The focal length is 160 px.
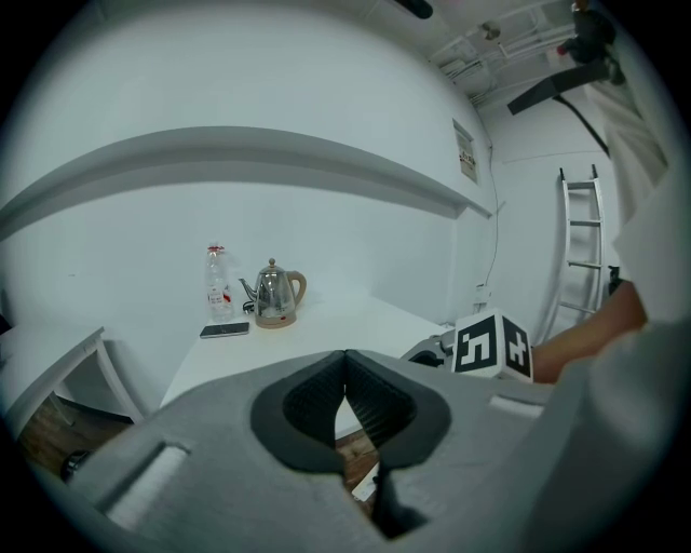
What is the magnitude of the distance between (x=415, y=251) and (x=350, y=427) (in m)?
1.02

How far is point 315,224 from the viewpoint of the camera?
0.73 meters

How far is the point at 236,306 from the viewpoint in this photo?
0.63 meters

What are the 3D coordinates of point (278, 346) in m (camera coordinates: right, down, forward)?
(-0.202, 0.209, 0.437)

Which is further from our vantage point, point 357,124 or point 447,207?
point 447,207

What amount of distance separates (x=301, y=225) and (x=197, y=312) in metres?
0.61

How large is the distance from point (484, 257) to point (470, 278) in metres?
0.35

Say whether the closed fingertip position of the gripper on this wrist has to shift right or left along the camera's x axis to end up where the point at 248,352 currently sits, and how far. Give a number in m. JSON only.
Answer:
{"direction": "left", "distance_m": 0.281}

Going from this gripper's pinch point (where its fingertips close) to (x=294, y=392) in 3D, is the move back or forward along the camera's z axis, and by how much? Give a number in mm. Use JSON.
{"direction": "back", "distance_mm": 49}

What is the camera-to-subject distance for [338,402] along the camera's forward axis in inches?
3.73

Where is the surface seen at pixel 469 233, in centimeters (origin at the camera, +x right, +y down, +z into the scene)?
(108.9, -37.0, 123.0)

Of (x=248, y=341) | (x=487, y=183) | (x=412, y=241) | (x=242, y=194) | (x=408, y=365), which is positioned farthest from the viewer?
(x=487, y=183)

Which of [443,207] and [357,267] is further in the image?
[443,207]

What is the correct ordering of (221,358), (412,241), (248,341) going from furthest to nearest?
(412,241)
(248,341)
(221,358)

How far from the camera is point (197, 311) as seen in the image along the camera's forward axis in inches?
21.84

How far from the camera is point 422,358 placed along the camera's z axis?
20.3 cm

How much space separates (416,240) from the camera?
101.9 centimetres

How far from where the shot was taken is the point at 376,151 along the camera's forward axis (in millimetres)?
633

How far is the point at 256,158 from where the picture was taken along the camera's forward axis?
567 mm

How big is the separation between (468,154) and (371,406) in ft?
6.13

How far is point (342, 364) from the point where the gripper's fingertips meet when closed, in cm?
1.6

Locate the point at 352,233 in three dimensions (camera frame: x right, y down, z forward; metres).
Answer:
(0.030, -0.213, 0.817)

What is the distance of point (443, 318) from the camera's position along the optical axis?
1314 mm

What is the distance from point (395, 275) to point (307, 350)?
72.5 cm

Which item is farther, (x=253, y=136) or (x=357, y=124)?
(x=357, y=124)

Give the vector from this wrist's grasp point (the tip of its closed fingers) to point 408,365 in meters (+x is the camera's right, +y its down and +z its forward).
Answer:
(0.027, -0.002, -0.027)

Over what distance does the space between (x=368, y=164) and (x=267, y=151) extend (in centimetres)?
48.9
